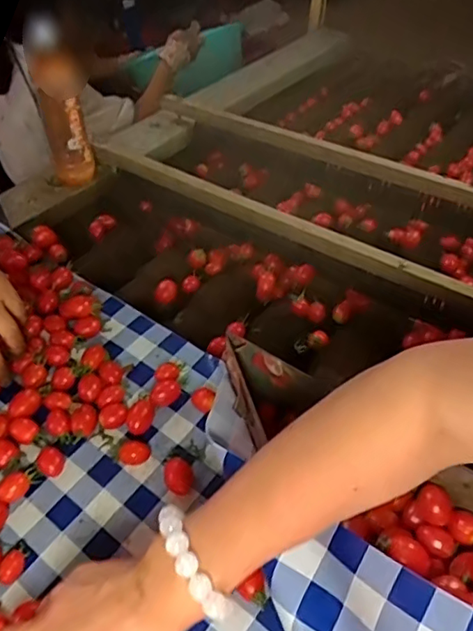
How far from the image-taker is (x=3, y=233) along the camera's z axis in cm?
74.1

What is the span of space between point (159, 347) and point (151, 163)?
0.337 meters

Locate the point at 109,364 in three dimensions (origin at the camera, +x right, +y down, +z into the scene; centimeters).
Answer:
(-13.4, 5.1, 58.8)

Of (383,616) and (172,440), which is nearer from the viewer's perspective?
(383,616)

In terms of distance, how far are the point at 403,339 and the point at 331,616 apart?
389 millimetres

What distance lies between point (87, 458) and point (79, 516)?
54 millimetres

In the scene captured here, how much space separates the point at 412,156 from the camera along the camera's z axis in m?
1.054

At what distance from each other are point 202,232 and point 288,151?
0.723 ft

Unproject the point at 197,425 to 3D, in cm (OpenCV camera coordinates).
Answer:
(-3.8, 10.8, 54.6)

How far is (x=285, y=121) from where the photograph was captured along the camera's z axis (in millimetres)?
1227

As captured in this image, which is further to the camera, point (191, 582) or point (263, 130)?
point (263, 130)

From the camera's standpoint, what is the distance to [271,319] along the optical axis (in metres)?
0.684

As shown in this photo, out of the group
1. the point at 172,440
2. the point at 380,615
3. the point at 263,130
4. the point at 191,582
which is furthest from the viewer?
the point at 263,130

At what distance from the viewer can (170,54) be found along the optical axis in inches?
58.84

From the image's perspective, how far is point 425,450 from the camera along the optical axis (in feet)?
1.097

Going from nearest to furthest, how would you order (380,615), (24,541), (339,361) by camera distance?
(380,615) → (24,541) → (339,361)

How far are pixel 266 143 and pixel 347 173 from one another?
15.4cm

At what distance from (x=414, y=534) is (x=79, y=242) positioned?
0.649 metres

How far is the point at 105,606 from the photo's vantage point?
35.2 cm

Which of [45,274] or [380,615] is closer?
[380,615]

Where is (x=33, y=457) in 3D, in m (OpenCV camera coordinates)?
(-0.195, 0.137, 0.537)

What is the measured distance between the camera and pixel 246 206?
0.733 meters

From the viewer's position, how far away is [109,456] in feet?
1.735
